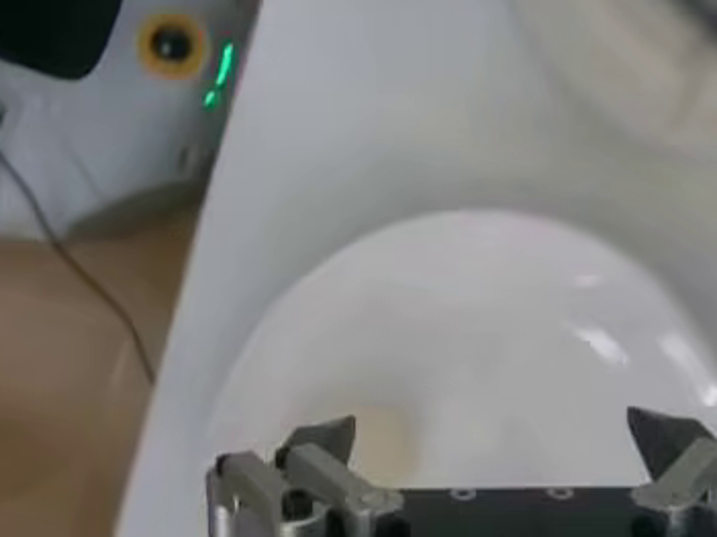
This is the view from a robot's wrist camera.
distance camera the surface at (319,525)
about 150 mm
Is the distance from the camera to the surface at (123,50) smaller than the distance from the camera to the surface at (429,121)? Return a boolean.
false
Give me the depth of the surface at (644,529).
about 142 mm
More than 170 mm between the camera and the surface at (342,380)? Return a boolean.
true
